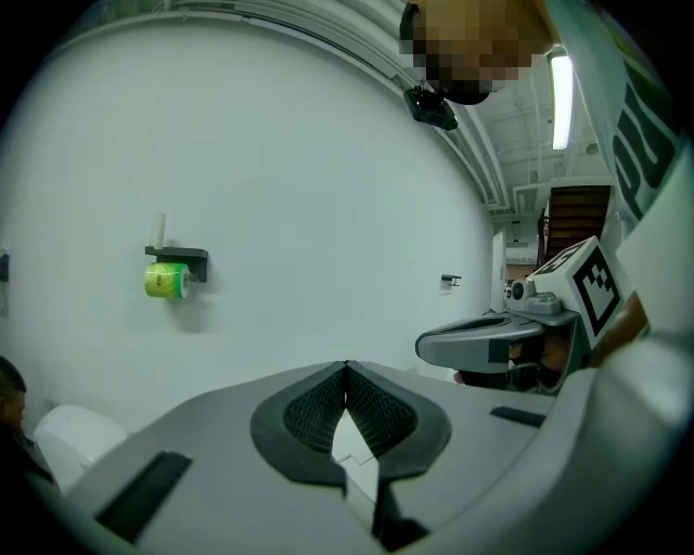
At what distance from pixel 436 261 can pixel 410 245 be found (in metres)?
0.387

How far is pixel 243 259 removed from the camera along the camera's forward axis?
484mm

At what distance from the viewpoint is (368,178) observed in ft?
2.480

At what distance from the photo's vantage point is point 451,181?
140.0 centimetres

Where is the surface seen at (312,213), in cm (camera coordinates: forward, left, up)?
(60.8, 13.5, 25.7)

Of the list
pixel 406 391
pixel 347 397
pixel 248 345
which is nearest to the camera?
pixel 406 391

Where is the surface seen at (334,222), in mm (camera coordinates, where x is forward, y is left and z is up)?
(668, 53, 235)

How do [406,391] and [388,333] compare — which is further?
[388,333]

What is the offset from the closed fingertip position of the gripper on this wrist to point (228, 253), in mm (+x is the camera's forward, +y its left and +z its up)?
(345, 389, 135)

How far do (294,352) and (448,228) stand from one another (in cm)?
155.0

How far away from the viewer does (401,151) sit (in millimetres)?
909

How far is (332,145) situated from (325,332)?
842 millimetres

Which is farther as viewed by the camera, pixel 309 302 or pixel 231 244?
pixel 309 302

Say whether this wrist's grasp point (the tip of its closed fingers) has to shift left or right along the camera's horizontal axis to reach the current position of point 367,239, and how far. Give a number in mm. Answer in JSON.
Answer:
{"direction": "right", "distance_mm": 88}

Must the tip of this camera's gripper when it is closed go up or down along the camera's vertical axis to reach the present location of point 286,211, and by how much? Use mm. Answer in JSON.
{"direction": "up", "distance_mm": 296}

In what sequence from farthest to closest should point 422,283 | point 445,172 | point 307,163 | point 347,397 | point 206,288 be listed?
point 445,172, point 422,283, point 307,163, point 206,288, point 347,397

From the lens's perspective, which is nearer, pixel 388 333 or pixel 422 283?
pixel 388 333

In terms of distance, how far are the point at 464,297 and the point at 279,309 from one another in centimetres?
201.0

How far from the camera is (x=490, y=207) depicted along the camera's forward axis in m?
2.234

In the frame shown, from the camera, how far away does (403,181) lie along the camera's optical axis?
92.5cm

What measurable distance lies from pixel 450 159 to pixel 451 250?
3.580 ft

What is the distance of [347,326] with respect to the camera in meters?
0.741

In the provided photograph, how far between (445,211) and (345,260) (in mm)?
1181

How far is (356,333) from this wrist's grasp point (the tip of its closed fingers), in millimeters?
699

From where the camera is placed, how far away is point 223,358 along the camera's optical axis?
45.3cm

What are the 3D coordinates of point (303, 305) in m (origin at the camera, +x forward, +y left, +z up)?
(0.614, 0.170, -0.104)

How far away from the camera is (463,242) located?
1.595 meters
